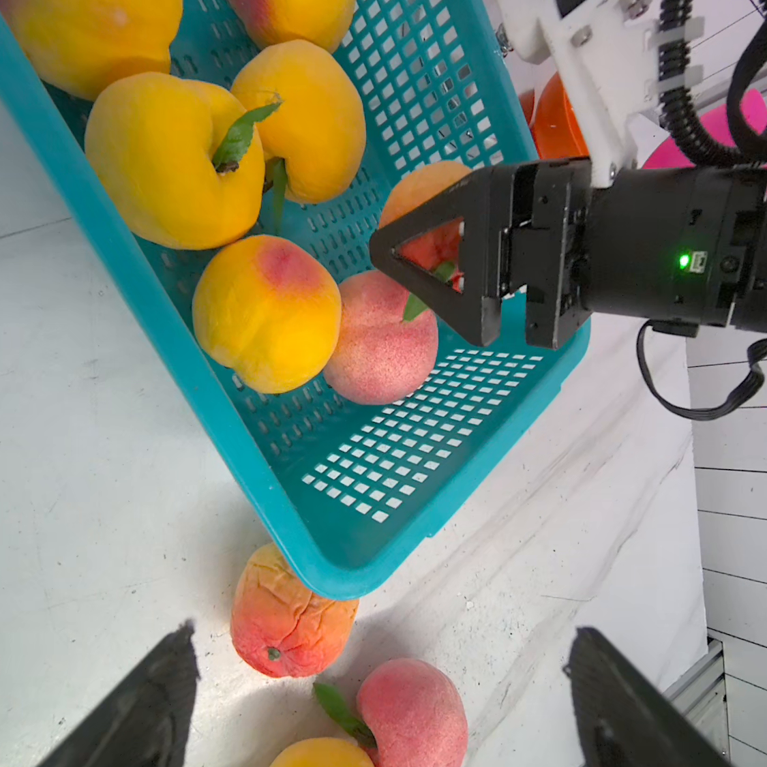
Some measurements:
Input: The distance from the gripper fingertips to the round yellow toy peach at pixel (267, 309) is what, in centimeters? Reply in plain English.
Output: The distance separating the round yellow toy peach at pixel (267, 309) from the fingertips is 16.1 centimetres.
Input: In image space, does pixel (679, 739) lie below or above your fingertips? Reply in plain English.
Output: In the image, pixel (679, 739) is below the fingertips.
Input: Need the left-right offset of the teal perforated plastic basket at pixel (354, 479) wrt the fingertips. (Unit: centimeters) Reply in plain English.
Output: The side-to-side move that centers the gripper on the teal perforated plastic basket at pixel (354, 479) is 0.7 centimetres left.
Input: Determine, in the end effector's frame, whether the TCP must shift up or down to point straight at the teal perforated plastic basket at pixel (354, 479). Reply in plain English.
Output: To aim directly at the teal perforated plastic basket at pixel (354, 479), the end effector must shift, in its own frame, down.
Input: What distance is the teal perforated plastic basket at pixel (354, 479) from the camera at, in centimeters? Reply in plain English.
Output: The teal perforated plastic basket at pixel (354, 479) has a depth from the camera of 26.0 centimetres.
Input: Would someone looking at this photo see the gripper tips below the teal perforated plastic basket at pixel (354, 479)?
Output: Yes.
